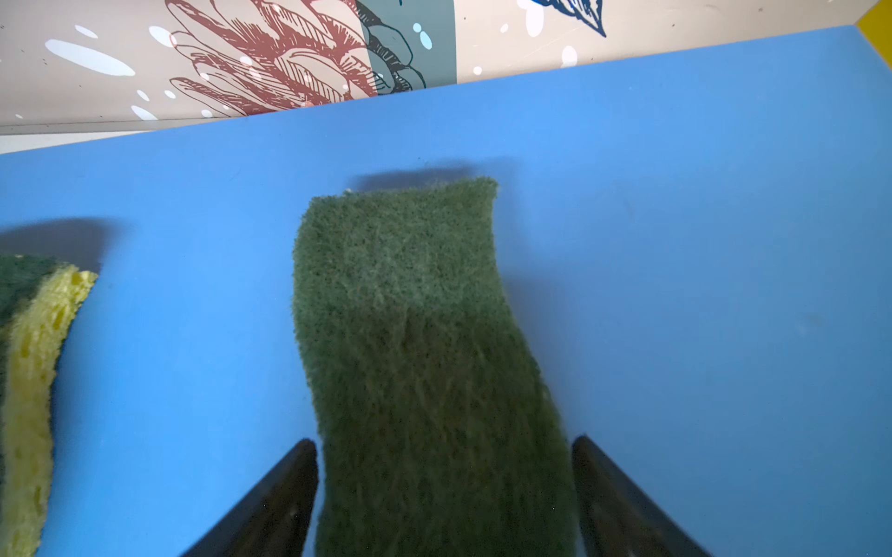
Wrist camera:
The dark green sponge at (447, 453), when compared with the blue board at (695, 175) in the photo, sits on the left.
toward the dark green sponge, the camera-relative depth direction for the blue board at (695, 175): closer
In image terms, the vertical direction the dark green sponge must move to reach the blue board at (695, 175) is up.
